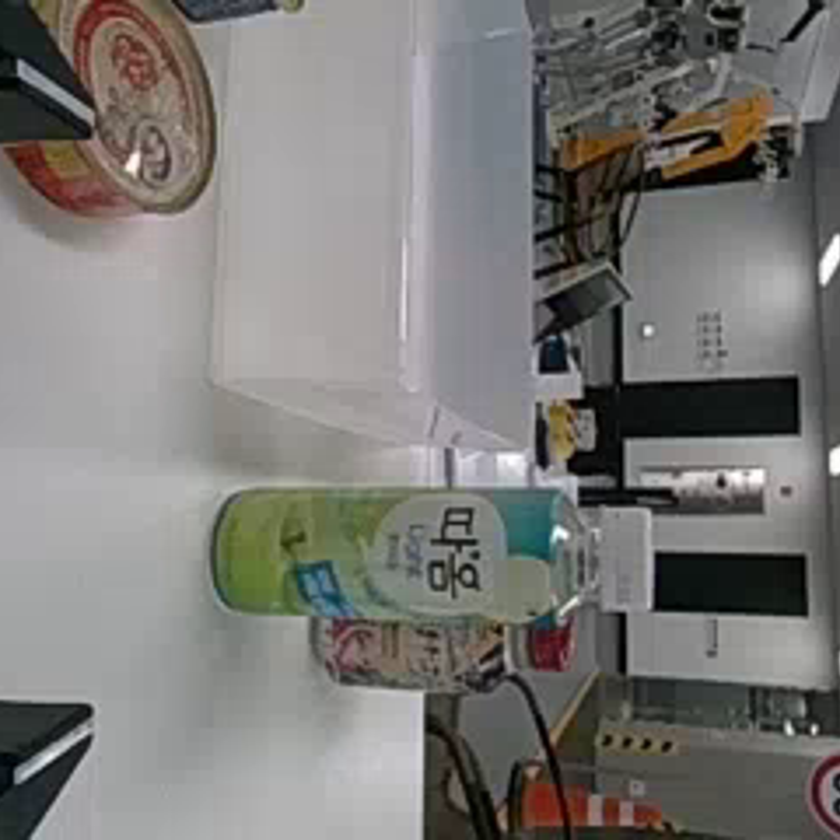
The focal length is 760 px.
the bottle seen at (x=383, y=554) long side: 15.3 centimetres
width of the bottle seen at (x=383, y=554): 4.8 centimetres
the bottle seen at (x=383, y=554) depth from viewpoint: 28.5 centimetres
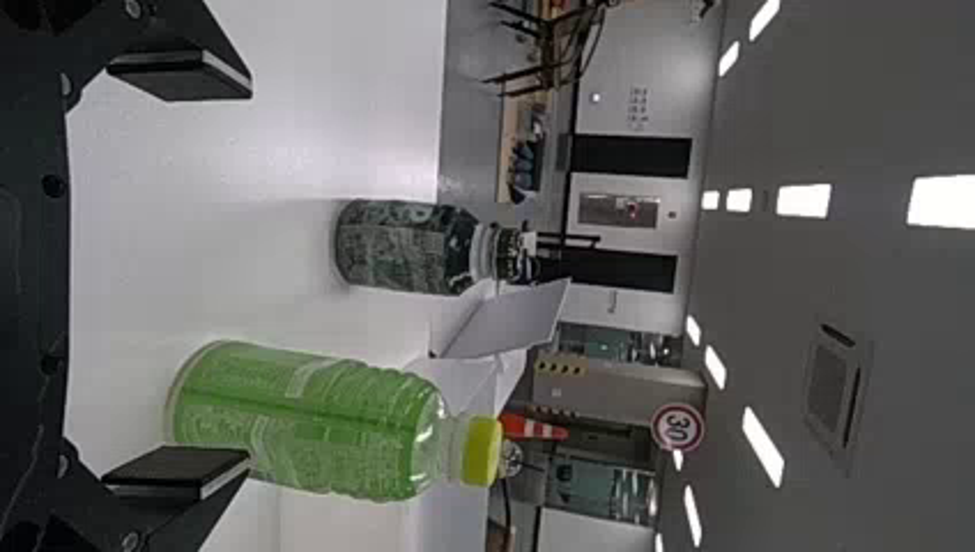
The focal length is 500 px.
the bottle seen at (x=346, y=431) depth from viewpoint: 21.3 centimetres
